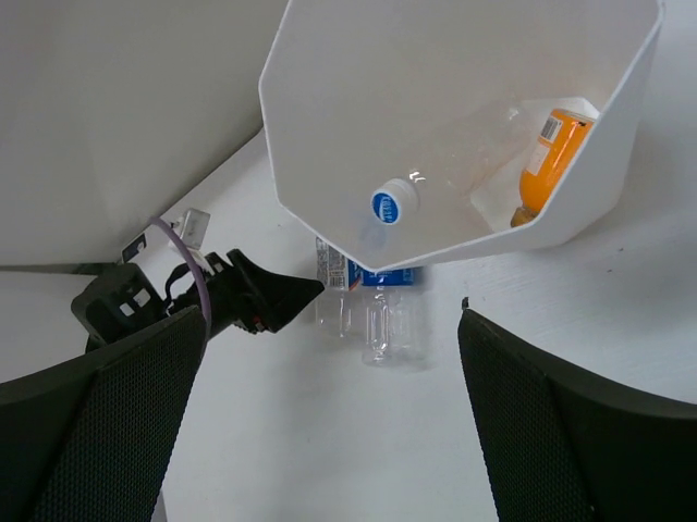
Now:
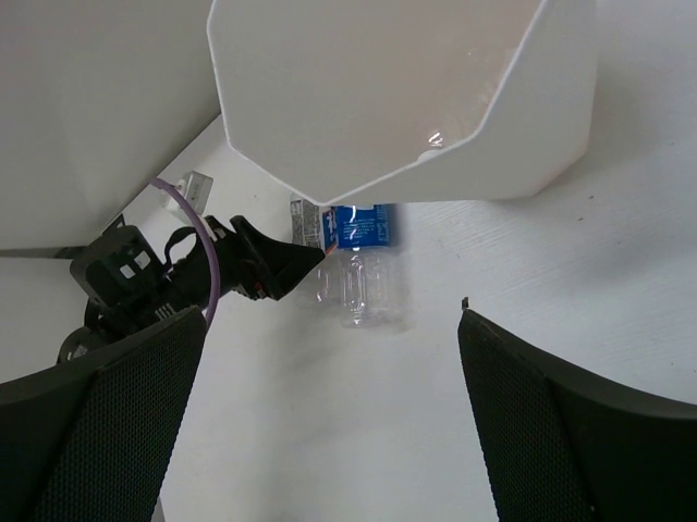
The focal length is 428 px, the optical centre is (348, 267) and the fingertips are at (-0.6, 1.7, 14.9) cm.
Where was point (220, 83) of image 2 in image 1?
[270, 140]
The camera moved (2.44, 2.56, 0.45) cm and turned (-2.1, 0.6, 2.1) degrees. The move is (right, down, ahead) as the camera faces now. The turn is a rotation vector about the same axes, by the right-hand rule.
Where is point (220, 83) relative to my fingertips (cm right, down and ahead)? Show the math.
Match in image 1: (270, 140)
Lens distortion: small
Without the rotation = (270, 140) rotated by (2.1, -0.6, -2.1) degrees = (259, 126)
Parallax in y = 126 - 83 = 43 px
Pixels from centre = 126 - 267 = -141 px
Depth = (focal length · move down - pixels from centre · move ahead) / parallax = (428 · 2.56 - (-141) · 0.45) / 43 = (1095.68 - (-63.45)) / 43 = 1159.13 / 43 = 27.0 cm
Right of the camera ≈ -8.2 cm
Down from the camera ≈ -11.8 cm
Offset = (right, down, depth) - fingertips = (-8.2, -11.8, 27.0) - (-0.6, 1.7, 14.9) = (-7.6, -13.5, 12.1) cm
Between the fingers? no
